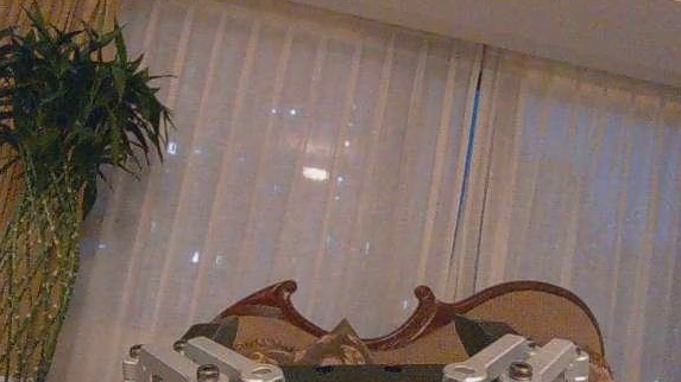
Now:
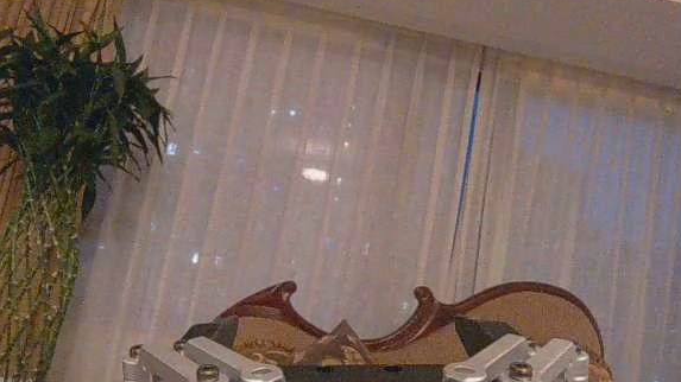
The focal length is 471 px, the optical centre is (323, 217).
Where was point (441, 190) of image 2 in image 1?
[442, 189]
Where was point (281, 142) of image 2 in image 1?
[281, 142]
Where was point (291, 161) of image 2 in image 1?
[292, 161]
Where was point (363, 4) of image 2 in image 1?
[363, 3]
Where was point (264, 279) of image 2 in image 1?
[265, 278]
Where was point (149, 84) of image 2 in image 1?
[149, 83]
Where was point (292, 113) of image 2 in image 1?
[293, 112]
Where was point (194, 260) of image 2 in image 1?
[194, 259]
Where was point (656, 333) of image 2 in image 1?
[657, 333]
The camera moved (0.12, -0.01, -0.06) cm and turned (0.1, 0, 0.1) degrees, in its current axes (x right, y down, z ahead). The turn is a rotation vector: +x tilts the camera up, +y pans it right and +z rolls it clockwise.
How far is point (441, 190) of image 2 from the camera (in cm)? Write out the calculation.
Match in image 1: (442, 189)
Lens distortion: small
With the camera's turn undone = (442, 189) rotated by (-0.1, 0, -0.1) degrees = (442, 190)
Shift in x = 442 - 441 = 1 px, too small to triangulate
Depth: about 265.0 cm
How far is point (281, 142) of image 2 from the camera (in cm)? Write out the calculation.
Match in image 1: (281, 142)
Lens distortion: small
With the camera's turn undone = (281, 142) rotated by (-0.1, 0, -0.1) degrees = (281, 143)
Shift in y = 143 - 142 = 1 px, too small to triangulate
Depth: about 260.2 cm
